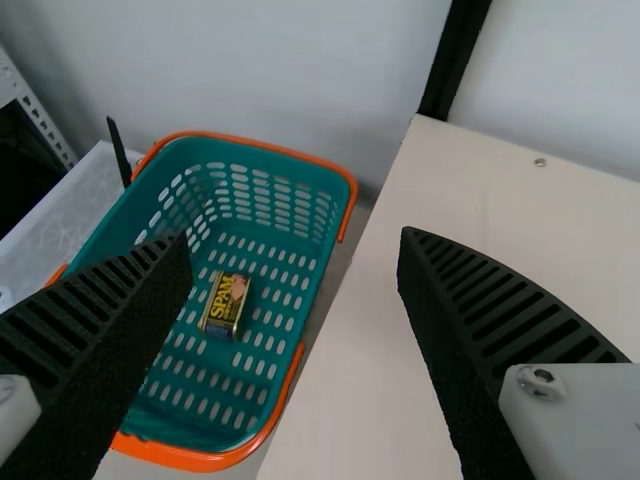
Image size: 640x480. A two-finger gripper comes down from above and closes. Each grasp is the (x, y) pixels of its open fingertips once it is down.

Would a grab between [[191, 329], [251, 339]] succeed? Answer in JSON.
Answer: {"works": true}

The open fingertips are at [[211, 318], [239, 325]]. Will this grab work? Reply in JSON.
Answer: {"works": false, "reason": "too_narrow"}

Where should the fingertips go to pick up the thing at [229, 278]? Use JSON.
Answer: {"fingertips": [[208, 290], [252, 324]]}

